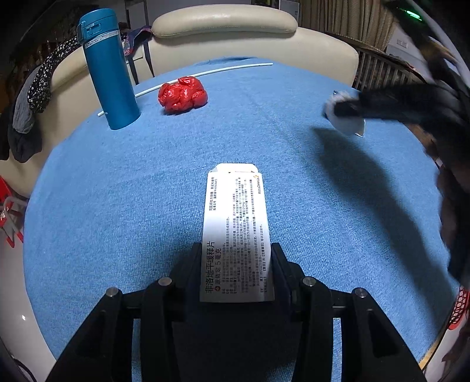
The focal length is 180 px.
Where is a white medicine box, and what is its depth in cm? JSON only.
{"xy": [236, 223], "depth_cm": 12.3}
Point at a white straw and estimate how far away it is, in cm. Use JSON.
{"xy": [205, 73], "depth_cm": 40.0}
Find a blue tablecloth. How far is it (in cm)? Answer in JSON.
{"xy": [117, 191], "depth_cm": 16.5}
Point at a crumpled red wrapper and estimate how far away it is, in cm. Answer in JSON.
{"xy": [182, 93], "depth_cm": 23.1}
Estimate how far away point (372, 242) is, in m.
0.13
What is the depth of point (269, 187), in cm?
16.6
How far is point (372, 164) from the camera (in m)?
0.19
